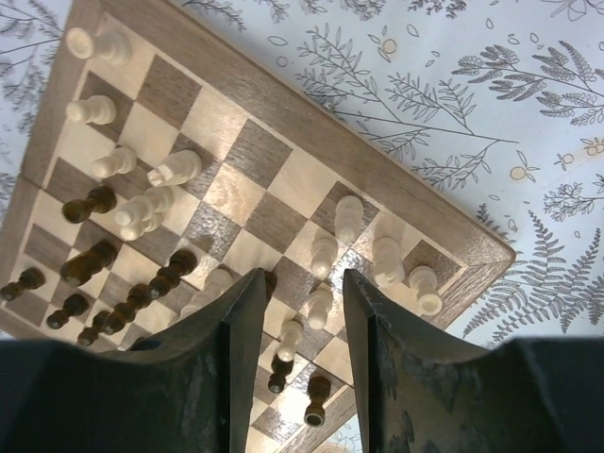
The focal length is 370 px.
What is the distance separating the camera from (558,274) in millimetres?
241

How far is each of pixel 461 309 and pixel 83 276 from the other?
23.6cm

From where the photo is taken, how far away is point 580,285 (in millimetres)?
242

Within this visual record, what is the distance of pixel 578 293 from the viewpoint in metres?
0.244

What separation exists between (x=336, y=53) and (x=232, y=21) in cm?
6.3

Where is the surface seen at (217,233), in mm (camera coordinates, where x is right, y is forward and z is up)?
(-56, 237, -2)

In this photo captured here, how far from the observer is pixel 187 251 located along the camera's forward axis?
24.4cm

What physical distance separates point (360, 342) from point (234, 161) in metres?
0.147

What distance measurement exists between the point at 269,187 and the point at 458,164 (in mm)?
116

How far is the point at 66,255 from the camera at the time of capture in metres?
0.260

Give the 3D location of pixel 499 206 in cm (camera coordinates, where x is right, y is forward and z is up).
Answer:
(12.2, 23.1, 1.5)

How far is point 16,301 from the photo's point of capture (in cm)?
28.5

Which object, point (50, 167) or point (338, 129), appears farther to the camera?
point (50, 167)

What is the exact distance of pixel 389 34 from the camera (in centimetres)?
20.5

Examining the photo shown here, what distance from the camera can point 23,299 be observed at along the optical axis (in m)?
0.283

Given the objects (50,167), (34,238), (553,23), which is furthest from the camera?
(34,238)

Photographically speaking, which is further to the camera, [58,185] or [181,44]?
[58,185]

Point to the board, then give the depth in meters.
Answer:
(257, 151), 0.214 meters
